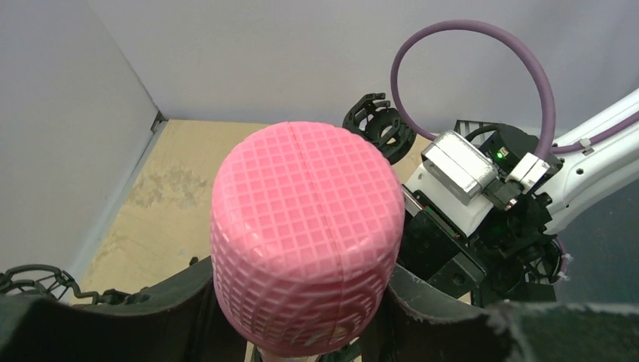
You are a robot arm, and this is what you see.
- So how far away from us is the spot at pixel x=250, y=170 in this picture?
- around 6.2 centimeters
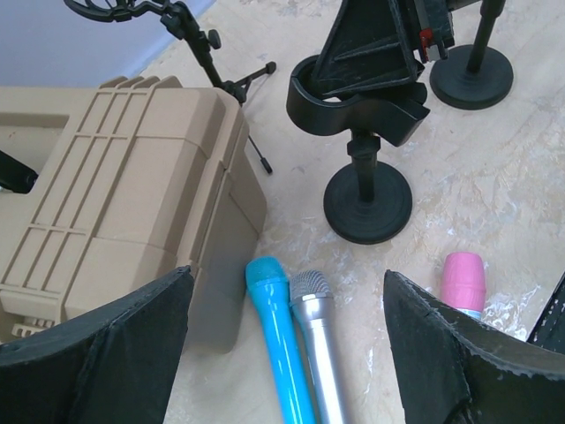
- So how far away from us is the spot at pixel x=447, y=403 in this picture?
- around 8.0 centimeters
